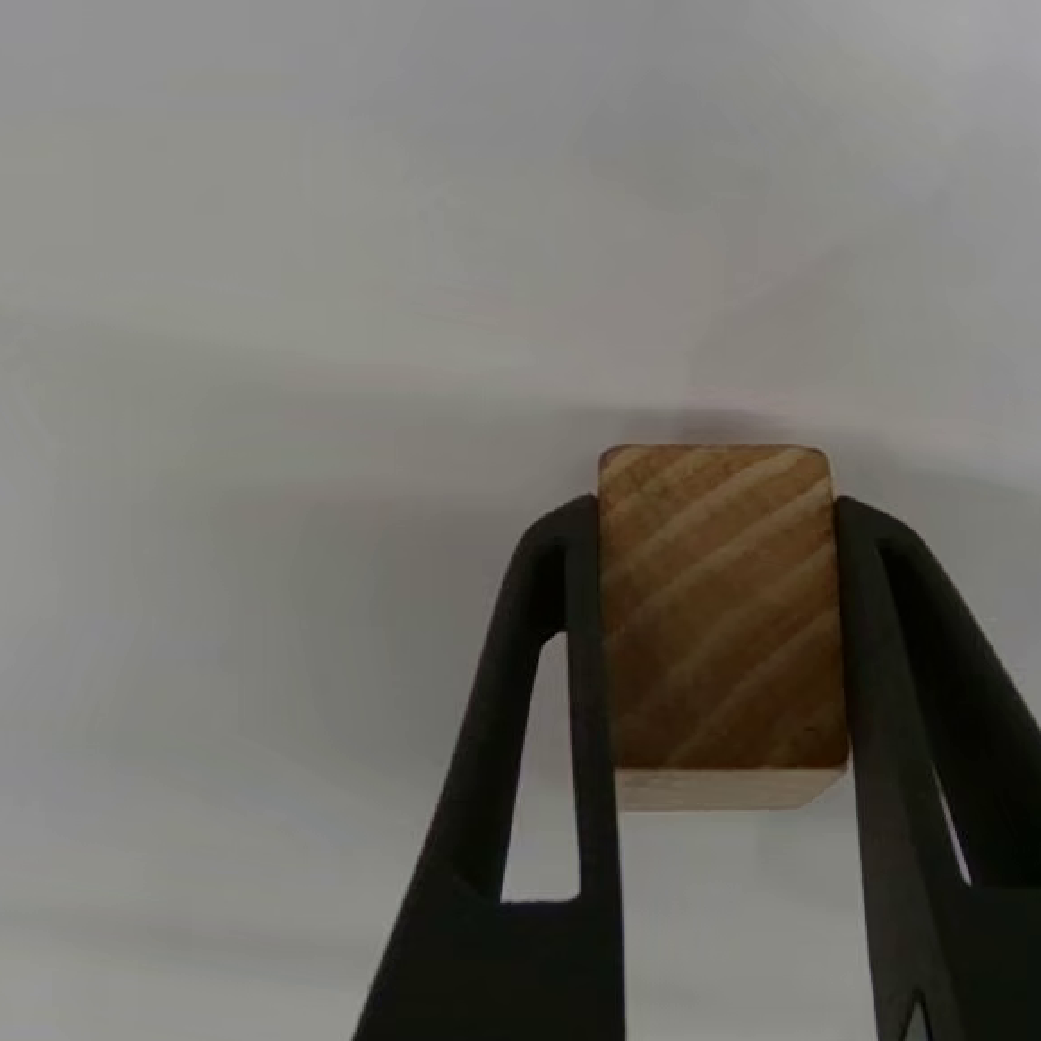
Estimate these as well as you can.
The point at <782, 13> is 0.0 cm above the tabletop.
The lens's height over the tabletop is 13.0 cm.
